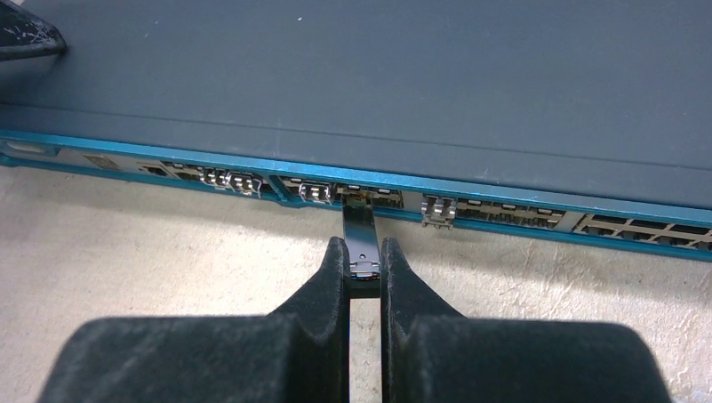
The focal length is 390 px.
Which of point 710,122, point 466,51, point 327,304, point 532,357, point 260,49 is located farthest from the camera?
point 260,49

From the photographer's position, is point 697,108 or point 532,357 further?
point 697,108

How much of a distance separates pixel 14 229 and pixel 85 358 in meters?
0.274

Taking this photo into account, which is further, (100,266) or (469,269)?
(100,266)

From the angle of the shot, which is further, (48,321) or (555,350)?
(48,321)

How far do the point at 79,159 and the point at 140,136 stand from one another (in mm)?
65

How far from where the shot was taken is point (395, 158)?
16.0cm

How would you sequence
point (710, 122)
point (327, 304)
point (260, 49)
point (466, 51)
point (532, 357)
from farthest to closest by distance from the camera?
point (260, 49) → point (466, 51) → point (710, 122) → point (327, 304) → point (532, 357)

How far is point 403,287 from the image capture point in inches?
3.72

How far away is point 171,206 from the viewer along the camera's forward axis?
224 mm

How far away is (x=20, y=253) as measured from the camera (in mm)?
230

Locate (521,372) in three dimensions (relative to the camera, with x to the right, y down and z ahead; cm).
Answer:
(1.4, 1.4, 3.2)

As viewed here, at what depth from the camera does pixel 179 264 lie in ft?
0.677

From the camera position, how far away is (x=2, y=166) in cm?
26.4

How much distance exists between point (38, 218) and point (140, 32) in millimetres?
128

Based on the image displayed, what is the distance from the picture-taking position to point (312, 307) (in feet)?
0.273

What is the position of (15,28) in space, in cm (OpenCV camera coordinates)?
(-18.0, -9.1, 21.1)

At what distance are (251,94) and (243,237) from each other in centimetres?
7.3

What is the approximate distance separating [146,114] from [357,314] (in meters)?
0.145

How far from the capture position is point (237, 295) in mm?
193

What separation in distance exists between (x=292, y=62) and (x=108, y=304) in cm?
15.7

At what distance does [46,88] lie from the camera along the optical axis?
222mm

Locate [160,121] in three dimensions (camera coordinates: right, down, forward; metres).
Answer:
(-0.096, -0.039, 0.194)
